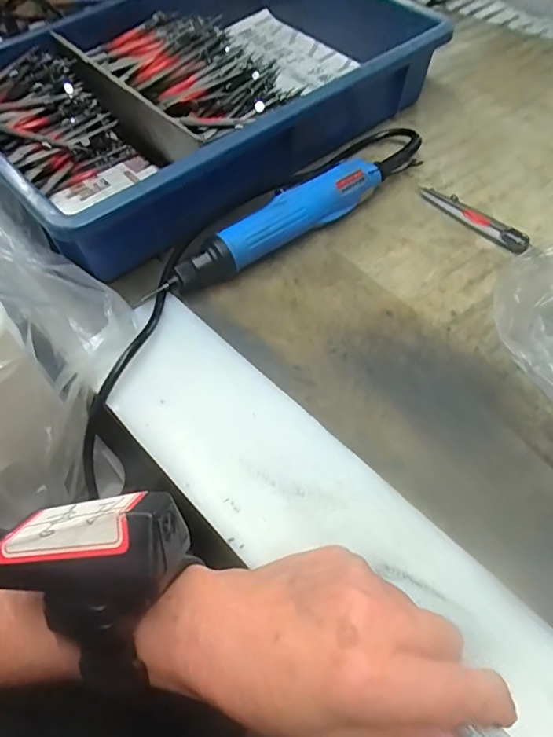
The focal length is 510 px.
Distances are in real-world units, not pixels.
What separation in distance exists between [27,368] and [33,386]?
1.8 cm

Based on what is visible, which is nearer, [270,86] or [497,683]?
[497,683]

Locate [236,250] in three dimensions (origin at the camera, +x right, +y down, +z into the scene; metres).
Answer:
(-0.032, -0.094, 0.404)

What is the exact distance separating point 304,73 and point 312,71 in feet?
0.035

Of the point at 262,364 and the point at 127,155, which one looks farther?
the point at 127,155

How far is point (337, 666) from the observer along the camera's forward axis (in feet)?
0.569

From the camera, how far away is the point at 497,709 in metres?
0.183

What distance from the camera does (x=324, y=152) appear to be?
0.502 metres

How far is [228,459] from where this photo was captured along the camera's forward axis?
0.324m

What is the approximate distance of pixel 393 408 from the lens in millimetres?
350

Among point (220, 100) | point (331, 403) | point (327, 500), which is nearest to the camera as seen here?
point (327, 500)

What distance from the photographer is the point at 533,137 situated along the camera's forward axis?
511mm

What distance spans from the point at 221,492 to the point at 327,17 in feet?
1.875

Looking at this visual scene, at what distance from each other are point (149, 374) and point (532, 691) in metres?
0.284

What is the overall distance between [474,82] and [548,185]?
0.180 meters

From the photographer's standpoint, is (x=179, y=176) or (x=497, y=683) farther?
(x=179, y=176)

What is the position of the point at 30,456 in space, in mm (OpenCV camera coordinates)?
(-175, 62, 362)

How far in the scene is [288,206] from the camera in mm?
418

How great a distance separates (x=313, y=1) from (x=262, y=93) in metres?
0.241

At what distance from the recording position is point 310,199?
16.68 inches

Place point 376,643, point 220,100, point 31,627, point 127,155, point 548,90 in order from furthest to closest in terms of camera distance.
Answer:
point 548,90
point 127,155
point 220,100
point 31,627
point 376,643

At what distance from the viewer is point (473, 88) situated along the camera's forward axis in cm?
56.1

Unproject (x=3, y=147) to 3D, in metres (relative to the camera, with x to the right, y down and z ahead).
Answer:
(-0.251, -0.203, 0.468)
